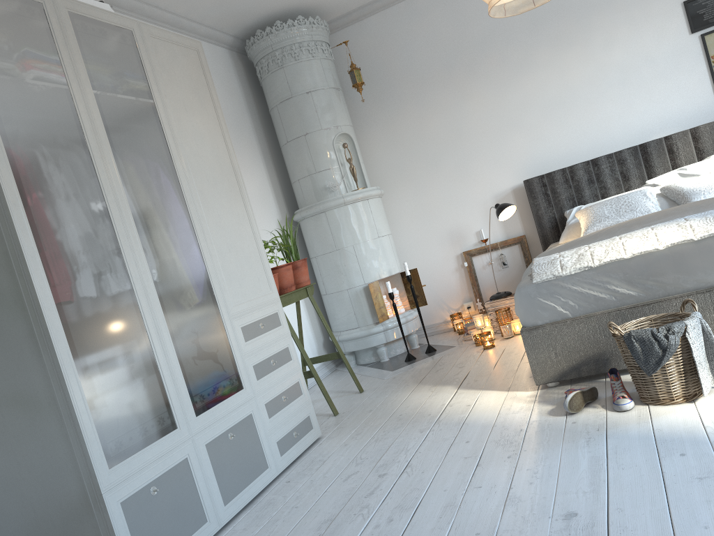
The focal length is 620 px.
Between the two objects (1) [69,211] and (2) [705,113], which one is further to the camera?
(2) [705,113]

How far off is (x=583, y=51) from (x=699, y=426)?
3.42m

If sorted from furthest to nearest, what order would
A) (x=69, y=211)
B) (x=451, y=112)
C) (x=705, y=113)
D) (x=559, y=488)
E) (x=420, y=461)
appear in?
(x=451, y=112)
(x=705, y=113)
(x=69, y=211)
(x=420, y=461)
(x=559, y=488)

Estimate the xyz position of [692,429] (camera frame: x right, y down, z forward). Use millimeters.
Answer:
(1137, 509, 2099)

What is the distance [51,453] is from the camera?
205cm

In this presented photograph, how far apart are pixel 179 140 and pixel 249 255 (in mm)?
649

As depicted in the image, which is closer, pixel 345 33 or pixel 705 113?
pixel 705 113

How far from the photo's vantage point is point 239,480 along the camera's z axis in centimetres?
262

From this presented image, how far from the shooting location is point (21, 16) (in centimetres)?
389

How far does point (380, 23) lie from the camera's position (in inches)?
204

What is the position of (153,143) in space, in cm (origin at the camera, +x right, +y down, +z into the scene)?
(-130, -87, 395)

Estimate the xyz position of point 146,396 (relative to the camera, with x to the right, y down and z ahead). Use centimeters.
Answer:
(-107, 59, 313)

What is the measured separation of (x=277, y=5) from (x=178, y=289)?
2438 millimetres

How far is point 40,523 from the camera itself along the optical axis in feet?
6.95

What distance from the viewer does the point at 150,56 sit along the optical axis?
2.79 meters

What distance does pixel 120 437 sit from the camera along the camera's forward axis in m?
3.07

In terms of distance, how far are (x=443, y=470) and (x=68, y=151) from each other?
277 centimetres

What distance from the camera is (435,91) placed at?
5.10 m

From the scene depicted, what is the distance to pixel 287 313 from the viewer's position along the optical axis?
4795 millimetres

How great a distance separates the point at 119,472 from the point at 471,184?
379 centimetres

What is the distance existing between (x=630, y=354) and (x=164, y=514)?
1.84m

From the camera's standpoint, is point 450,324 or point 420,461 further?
point 450,324

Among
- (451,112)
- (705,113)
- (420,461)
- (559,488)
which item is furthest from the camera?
(451,112)
